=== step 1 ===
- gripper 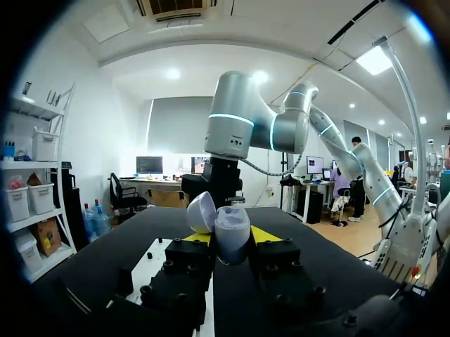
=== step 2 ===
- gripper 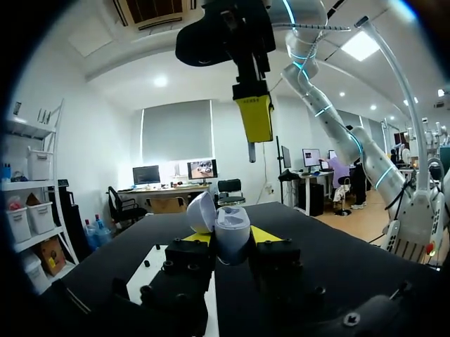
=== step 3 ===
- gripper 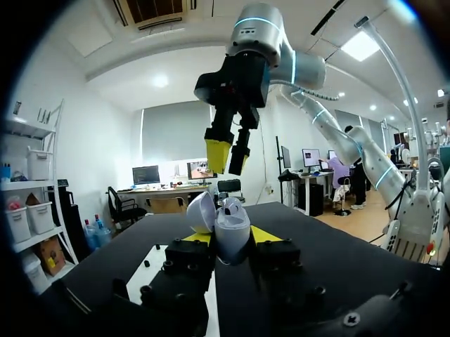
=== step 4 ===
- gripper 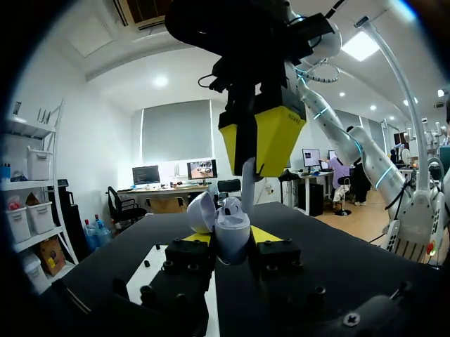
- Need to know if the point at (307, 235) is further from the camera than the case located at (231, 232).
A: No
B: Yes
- B
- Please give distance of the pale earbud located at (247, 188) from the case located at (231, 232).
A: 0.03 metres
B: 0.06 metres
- A
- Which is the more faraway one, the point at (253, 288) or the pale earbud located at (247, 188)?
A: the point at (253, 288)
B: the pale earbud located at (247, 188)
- A
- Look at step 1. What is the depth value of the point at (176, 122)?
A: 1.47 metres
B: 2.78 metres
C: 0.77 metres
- B
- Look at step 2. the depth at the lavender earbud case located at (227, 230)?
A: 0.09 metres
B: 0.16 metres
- A
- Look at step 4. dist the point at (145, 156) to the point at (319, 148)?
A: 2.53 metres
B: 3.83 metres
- B
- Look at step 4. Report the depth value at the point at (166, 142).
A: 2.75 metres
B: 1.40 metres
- A
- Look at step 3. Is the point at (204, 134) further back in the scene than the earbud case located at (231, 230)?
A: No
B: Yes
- B
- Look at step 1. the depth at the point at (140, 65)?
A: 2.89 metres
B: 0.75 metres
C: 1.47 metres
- C
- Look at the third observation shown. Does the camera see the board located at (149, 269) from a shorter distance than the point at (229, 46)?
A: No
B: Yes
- A
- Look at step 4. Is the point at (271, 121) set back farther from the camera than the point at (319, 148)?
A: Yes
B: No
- B
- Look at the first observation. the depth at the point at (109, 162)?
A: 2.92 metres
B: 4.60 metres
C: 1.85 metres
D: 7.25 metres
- C
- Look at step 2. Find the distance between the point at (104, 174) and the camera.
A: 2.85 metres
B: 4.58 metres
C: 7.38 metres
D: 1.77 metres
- D
